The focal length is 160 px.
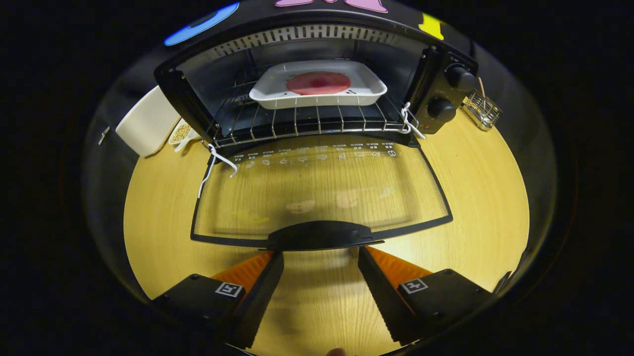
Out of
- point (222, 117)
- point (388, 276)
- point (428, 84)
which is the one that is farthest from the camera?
point (222, 117)

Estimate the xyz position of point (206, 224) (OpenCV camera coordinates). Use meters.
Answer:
(-0.153, 0.061, 0.170)

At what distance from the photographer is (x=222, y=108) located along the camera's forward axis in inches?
6.73

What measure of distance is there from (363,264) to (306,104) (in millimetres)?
188

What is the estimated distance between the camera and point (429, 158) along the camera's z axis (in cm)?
20.6

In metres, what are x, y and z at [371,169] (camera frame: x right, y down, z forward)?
(0.065, -0.022, 0.200)

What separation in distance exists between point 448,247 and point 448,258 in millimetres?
17

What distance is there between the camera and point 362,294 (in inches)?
5.30

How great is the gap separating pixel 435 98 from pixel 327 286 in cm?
27.7

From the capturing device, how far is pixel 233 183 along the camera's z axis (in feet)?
0.64

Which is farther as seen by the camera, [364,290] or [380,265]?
[364,290]

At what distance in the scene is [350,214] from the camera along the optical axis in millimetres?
175

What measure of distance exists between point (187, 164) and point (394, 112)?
13.16 inches

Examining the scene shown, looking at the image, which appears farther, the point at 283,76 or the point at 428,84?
the point at 283,76

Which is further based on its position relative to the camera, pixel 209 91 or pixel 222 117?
pixel 222 117

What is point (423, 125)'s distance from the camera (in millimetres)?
182

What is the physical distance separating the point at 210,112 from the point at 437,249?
1.133 feet

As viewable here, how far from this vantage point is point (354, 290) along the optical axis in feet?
0.45

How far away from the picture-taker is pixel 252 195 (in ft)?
0.62

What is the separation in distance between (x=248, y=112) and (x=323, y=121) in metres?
0.11

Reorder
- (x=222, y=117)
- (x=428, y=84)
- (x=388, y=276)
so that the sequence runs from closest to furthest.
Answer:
(x=388, y=276)
(x=428, y=84)
(x=222, y=117)

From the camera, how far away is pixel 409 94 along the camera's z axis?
0.462ft

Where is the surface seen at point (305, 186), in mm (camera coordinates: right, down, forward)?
(-18, 2, 192)
